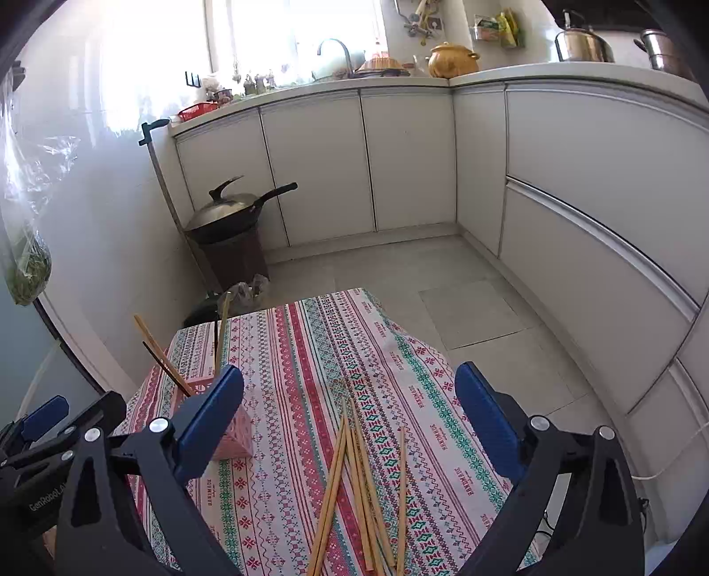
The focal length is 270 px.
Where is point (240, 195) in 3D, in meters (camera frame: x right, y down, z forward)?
(-0.411, -0.366, 0.926)

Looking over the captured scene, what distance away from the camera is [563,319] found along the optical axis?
60.8 centimetres

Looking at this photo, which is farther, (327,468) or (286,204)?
(286,204)

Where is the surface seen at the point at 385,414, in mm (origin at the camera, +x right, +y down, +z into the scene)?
(49, 167, 344)

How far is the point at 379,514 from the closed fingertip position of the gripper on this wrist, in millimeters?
233

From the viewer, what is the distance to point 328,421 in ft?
1.14

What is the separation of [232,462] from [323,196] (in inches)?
41.70

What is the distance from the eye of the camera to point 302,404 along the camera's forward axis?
14.70 inches

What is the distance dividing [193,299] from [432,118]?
1270 millimetres

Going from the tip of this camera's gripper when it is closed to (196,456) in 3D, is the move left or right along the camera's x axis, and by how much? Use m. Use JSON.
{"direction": "left", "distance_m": 0.051}

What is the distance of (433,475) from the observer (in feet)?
0.85

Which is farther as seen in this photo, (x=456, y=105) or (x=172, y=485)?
(x=456, y=105)

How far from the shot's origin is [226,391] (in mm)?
95

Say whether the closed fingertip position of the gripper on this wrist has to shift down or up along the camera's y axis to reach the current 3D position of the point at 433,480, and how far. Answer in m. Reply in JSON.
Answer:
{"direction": "down", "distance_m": 0.184}

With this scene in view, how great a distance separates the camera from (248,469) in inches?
11.47

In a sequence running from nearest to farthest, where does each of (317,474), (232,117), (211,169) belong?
(317,474)
(232,117)
(211,169)

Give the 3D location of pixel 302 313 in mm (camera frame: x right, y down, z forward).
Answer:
(-94, 42, 538)

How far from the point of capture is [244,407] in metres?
0.38

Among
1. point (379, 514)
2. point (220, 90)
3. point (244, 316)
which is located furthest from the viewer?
point (220, 90)

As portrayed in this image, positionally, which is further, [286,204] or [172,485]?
[286,204]

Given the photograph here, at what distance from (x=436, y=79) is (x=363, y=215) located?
72.1 cm

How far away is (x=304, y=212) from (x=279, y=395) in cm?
93.9

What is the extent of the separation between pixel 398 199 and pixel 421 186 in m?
0.12

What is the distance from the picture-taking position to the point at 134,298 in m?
0.64

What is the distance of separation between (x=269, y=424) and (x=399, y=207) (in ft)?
3.56

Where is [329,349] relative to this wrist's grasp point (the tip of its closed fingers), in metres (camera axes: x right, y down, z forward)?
(-0.036, 0.059, 0.321)

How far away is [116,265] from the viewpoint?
1.861 ft
